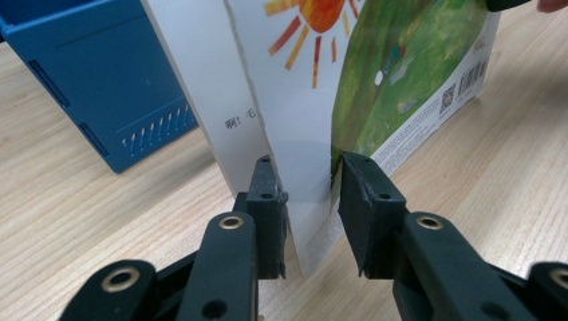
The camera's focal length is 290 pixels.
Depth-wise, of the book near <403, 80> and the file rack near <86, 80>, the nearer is the book.
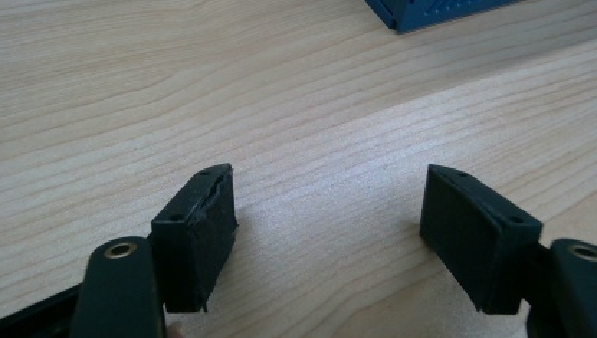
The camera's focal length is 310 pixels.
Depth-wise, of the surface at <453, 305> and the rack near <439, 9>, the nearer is the surface at <453, 305>.
